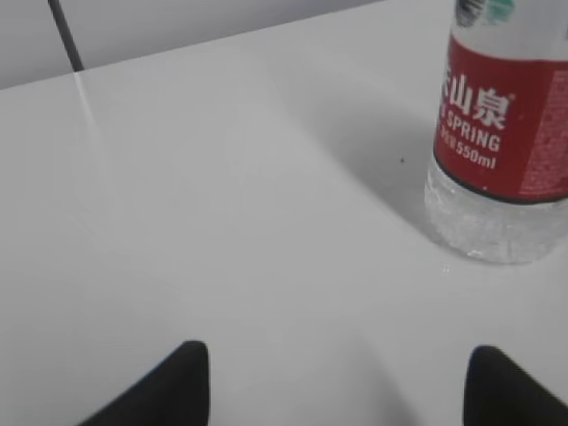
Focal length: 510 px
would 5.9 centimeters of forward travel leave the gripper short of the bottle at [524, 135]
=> no
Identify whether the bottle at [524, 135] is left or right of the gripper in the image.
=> right
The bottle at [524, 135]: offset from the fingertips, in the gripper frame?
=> right: 5.1 centimeters, up: 4.8 centimeters and forward: 4.3 centimeters
